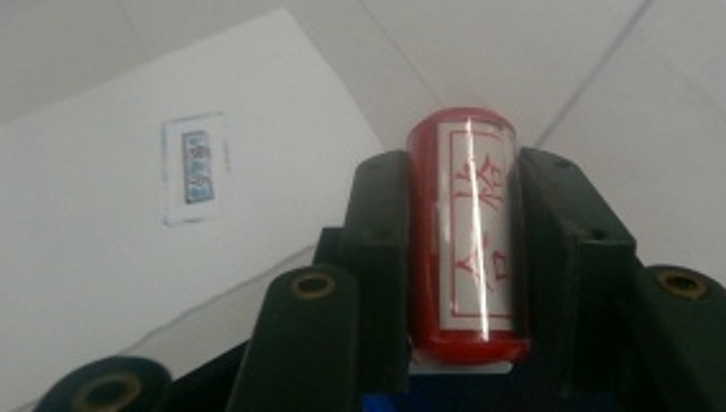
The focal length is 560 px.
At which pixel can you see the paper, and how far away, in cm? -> (113, 244), 19.9 centimetres
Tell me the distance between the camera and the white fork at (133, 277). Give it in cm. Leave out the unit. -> white fork not found
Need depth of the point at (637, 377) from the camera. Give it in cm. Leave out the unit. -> 6.8
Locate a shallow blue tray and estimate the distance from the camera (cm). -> no shallow blue tray visible
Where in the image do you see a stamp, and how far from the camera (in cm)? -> (461, 244), 9.1 centimetres
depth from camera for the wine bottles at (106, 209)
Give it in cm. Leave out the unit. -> can't see any wine bottles
